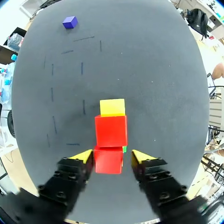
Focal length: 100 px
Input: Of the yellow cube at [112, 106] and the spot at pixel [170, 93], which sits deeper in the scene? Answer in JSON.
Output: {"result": "spot at pixel [170, 93]"}
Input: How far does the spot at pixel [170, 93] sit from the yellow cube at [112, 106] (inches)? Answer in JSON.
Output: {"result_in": 6.6}
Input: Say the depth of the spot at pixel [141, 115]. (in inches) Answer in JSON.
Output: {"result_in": 8.2}
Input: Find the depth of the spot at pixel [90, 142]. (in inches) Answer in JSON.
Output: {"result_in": 8.5}
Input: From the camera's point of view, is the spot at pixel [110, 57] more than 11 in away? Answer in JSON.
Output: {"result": false}
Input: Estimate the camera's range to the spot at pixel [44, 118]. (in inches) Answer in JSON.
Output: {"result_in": 8.4}
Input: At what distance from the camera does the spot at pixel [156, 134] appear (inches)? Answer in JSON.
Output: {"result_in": 8.3}
